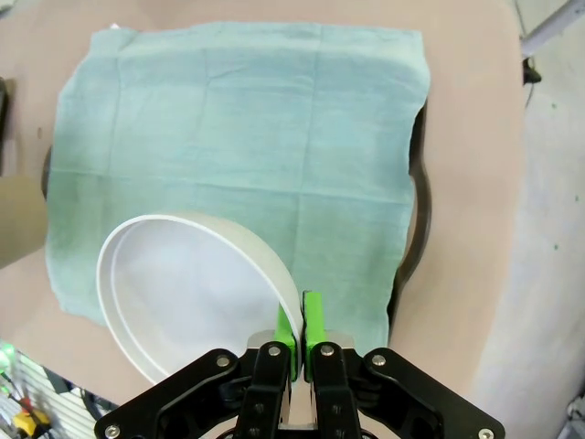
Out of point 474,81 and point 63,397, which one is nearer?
point 474,81

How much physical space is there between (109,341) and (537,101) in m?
1.576

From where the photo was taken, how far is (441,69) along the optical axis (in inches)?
11.19

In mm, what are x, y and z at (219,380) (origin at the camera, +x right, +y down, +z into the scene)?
(-24, 48, 93)

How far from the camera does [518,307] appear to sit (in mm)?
1161

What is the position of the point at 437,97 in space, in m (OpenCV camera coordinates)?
(0.137, -0.126, 0.287)

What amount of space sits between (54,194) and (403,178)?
0.378m

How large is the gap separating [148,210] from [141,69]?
0.502 feet

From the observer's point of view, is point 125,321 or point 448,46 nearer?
point 125,321

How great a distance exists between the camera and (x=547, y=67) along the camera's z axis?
1031 millimetres

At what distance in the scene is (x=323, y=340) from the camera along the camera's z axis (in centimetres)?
11.3

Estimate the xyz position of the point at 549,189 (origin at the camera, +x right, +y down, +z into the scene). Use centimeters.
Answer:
(105.5, -15.3, 109.7)

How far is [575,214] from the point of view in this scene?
42.77 inches

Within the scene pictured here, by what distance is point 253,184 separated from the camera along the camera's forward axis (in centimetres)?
30.6

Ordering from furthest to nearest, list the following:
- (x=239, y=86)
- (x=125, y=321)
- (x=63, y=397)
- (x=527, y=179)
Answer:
(x=527, y=179), (x=63, y=397), (x=239, y=86), (x=125, y=321)

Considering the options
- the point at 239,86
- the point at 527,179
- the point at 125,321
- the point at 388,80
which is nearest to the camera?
the point at 125,321

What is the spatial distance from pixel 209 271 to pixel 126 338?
0.211 ft

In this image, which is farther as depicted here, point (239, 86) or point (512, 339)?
point (512, 339)

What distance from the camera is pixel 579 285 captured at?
3.631 feet

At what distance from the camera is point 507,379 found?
1.188 meters

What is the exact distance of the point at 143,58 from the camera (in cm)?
29.4

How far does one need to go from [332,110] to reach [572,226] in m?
1.425

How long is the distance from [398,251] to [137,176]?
0.894 feet
